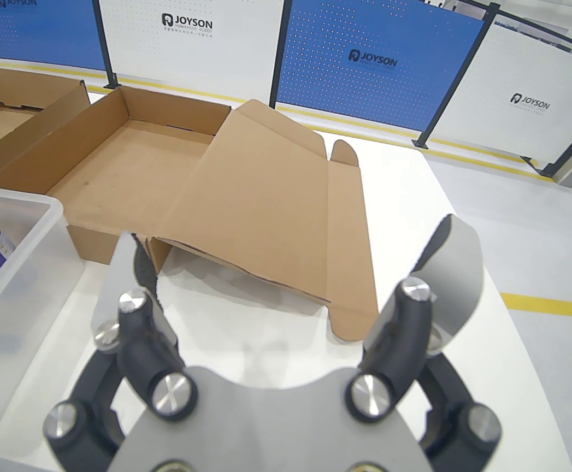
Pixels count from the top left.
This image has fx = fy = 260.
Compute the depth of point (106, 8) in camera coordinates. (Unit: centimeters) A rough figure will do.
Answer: 178
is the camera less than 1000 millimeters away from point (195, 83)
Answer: No
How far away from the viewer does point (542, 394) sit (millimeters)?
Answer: 289
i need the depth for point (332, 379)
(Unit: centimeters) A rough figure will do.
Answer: 6
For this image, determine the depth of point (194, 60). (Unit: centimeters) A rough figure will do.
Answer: 207
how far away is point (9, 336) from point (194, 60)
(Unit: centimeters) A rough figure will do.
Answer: 251
